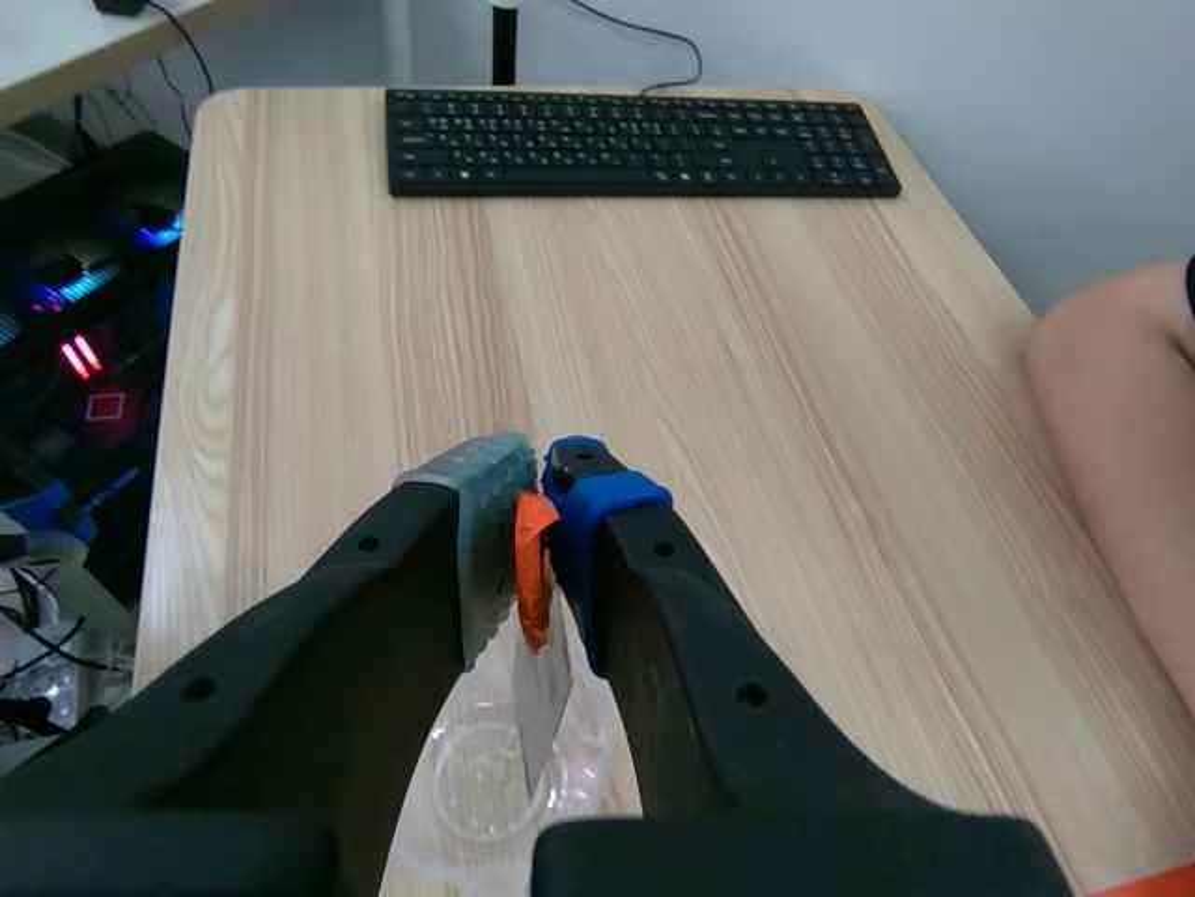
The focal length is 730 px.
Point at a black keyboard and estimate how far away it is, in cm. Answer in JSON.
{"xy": [454, 141], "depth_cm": 55.2}
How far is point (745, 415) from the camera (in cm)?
45.6
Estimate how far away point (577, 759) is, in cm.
32.7
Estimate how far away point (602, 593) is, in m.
0.104
